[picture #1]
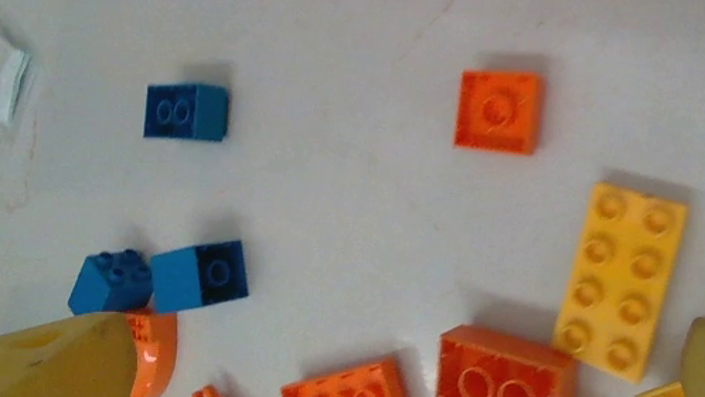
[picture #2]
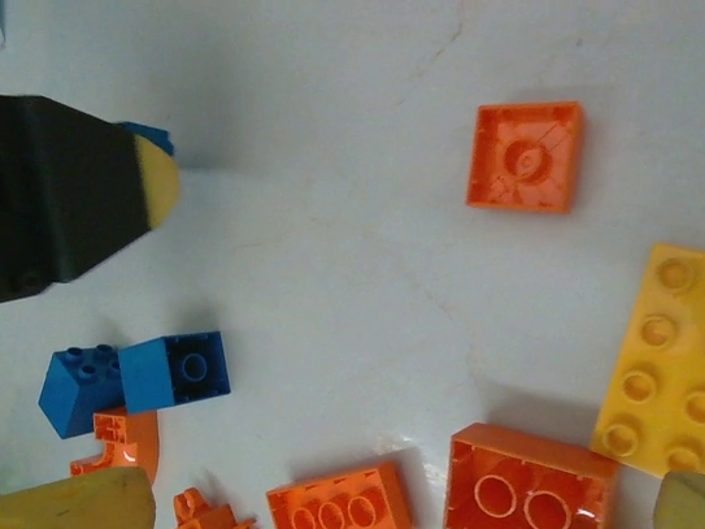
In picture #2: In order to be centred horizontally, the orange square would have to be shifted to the left.
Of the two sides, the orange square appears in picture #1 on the right.
